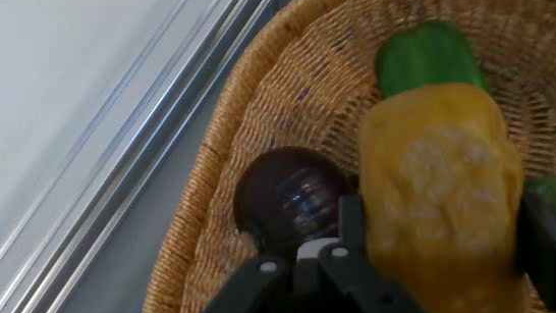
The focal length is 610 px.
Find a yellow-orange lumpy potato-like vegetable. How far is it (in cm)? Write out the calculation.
Location: (444, 203)
Edges: (364, 209), (519, 200)
Size in the image = sqrt((519 - 364)^2 + (209 - 200)^2) = 155 px
True size ≈ 4.2 cm
Distance = focal length * true size / size in the image = 610 * 4.2 / 155 = 16.5 cm
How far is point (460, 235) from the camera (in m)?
0.16
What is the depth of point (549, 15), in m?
0.37
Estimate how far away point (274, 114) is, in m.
0.43
